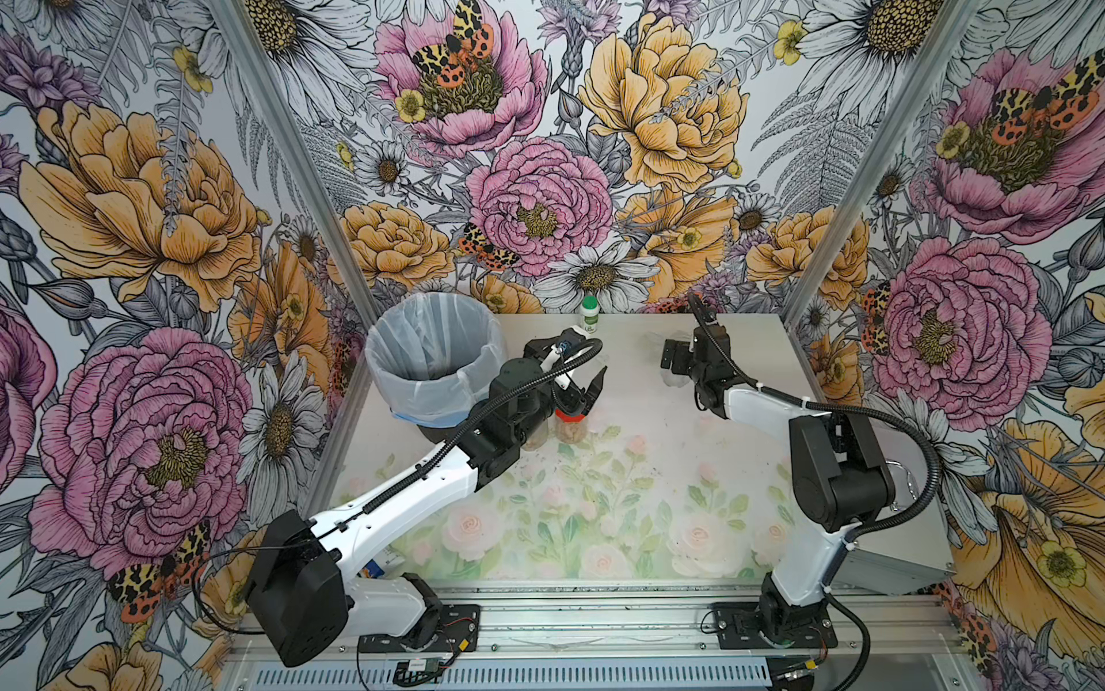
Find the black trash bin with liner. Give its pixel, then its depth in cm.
(433, 357), 98.2 cm
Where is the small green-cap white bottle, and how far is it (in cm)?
(590, 305), 114.9 cm
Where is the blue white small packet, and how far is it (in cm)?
(370, 570), 78.7 cm
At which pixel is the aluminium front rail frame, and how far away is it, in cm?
(530, 641), 74.5 cm
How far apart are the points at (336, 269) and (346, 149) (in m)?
0.299
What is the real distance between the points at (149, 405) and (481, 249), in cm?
70.5
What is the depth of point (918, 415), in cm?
83.4
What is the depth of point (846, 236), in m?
1.034
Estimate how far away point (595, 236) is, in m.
1.073
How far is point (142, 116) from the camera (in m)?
0.585
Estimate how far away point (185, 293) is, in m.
0.649
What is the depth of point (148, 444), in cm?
59.2
